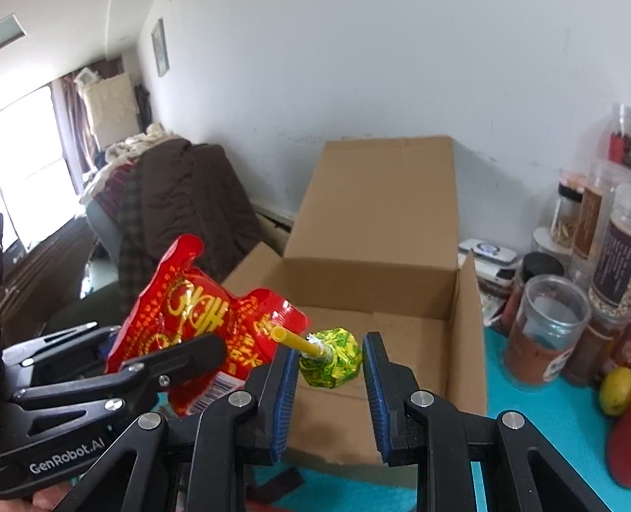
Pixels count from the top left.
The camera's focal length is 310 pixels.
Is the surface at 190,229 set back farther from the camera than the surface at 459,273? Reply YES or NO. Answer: YES
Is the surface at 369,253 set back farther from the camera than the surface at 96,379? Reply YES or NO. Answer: YES
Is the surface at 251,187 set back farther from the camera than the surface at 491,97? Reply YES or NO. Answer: YES
